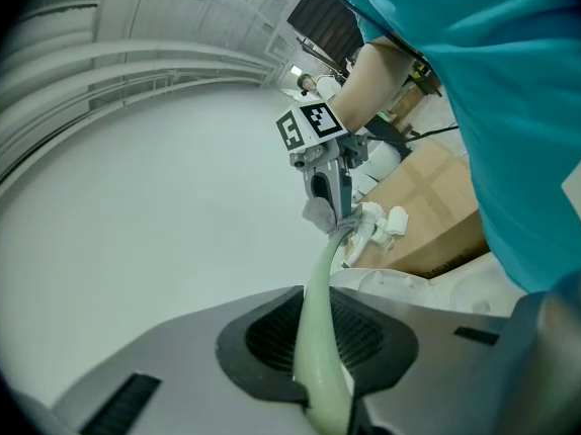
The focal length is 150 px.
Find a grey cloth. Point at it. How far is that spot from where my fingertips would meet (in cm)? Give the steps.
Where the fingertips would meet: at (322, 281), depth: about 11.0 cm
Grey cloth: at (318, 211), depth: about 25.6 cm
Forward = object depth - fingertip depth = 25.6 - 11.0 = 14.6 cm
Right of the fingertips: about 0.3 cm
Down from the fingertips: about -5.3 cm
Straight-line distance = sqrt(forward^2 + right^2 + down^2) = sqrt(14.6^2 + 0.3^2 + (-5.3)^2) = 15.5 cm
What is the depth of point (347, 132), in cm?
20.9
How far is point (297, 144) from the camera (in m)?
0.216
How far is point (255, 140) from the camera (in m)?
1.189
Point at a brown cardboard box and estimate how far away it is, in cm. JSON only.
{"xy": [430, 184], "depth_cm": 61.3}
